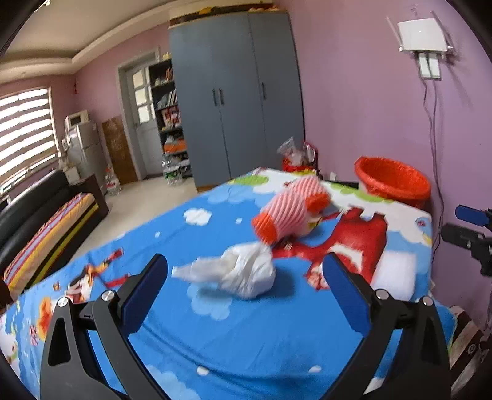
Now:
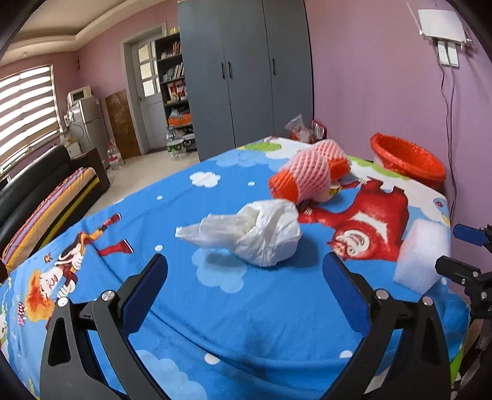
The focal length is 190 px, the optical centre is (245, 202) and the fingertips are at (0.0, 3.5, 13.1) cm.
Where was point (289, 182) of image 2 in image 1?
[268, 224]
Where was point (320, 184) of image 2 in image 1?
[297, 222]
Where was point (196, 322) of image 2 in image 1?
[192, 342]
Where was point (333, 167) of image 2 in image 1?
[312, 203]
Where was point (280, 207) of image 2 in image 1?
[256, 251]
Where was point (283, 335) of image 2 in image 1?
[261, 353]
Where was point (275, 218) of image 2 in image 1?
[251, 261]
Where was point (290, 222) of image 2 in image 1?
[263, 263]
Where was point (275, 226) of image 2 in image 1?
[251, 268]
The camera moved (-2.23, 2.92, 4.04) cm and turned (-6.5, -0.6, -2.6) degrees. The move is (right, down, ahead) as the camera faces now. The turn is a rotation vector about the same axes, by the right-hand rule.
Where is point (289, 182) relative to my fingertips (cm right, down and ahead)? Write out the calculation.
Same point in image 1: (268, 224)
Lens distortion: small
Without the rotation = (268, 224) rotated by (6.5, 0.6, 2.6) degrees = (269, 203)
Parallax in y = 203 - 182 = 21 px
Pixels from centre = 203 - 202 = 1 px
Depth = (focal length * move down - pixels from centre * move ahead) / parallax = (190 * 2.92 - 1 * 4.04) / 21 = (554.8 - 4.04) / 21 = 550.76 / 21 = 26.2 cm
Right of the camera = (x - centre x) * depth / focal length = (289 - 245) * 26.2 / 190 = 6.1 cm
Down from the camera = (y - centre y) * depth / focal length = (182 - 202) * 26.2 / 190 = -2.8 cm
Offset = (right, down, depth) - fingertips = (6.1, -2.8, 26.2) - (0.0, 3.5, 13.1) = (6.1, -6.3, 13.1) cm
Would closing now pinch that exact spot? no
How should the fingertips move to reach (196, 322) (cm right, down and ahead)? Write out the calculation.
Same point in image 1: (192, 342)
Lens distortion: too large to triangulate
Depth: about 15.7 cm
Right of the camera: about -4.8 cm
Down from the camera: about 12.0 cm
Offset = (right, down, depth) - fingertips = (-4.8, 12.0, 15.7) - (0.0, 3.5, 13.1) = (-4.8, 8.5, 2.6) cm
Would closing now pinch that exact spot? no
